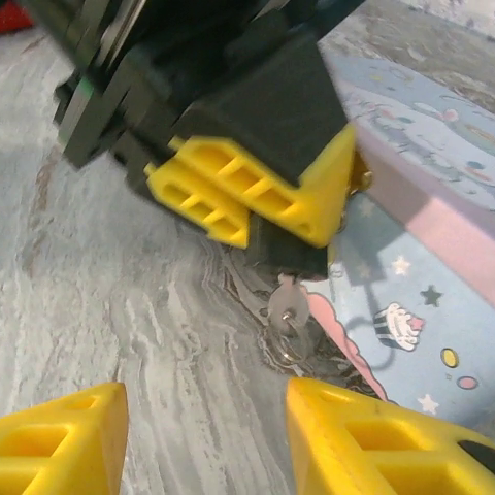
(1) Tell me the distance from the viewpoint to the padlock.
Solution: 13.7 cm
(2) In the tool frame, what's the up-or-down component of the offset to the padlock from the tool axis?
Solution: Up 1.1 cm
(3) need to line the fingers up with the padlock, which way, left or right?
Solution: Right
